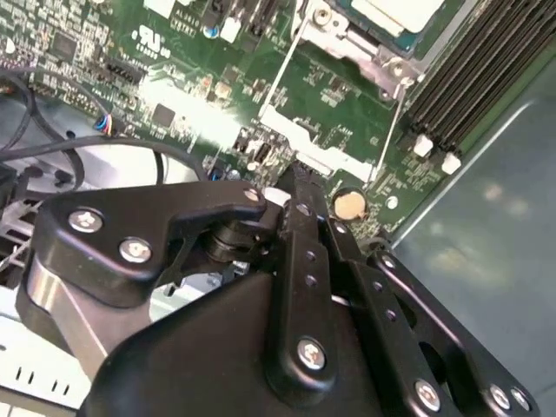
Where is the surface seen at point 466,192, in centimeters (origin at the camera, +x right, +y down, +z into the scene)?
(10.8, -0.8, 19.4)

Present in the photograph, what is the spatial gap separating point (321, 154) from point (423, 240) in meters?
0.082

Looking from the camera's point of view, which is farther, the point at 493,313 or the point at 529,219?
the point at 493,313

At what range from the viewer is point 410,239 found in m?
0.218

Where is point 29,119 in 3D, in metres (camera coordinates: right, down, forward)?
(-0.138, -0.049, 0.190)

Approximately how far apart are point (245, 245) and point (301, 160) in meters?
0.105

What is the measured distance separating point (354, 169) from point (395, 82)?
0.175ft

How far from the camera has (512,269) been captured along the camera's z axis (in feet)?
0.742

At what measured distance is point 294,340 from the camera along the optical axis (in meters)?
0.063

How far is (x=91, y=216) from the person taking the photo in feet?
0.233

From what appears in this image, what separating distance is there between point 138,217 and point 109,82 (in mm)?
141

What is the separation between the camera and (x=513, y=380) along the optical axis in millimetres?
87

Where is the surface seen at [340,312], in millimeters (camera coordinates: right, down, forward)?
(16, 27, 88)

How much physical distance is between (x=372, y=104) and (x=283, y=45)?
0.188 feet

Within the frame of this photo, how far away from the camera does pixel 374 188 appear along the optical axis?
21.5 centimetres

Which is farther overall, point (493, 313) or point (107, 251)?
point (493, 313)

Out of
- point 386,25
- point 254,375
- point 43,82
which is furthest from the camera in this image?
point 43,82

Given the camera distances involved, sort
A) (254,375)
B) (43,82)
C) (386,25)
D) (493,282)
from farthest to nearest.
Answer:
(493,282) > (43,82) > (386,25) > (254,375)

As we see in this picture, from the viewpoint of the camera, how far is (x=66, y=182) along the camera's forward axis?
0.234 metres

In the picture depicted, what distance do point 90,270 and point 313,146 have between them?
0.156m

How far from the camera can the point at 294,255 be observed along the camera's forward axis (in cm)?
8.9

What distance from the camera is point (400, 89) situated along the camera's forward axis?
0.183 meters

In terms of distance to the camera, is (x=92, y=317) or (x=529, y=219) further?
(x=529, y=219)
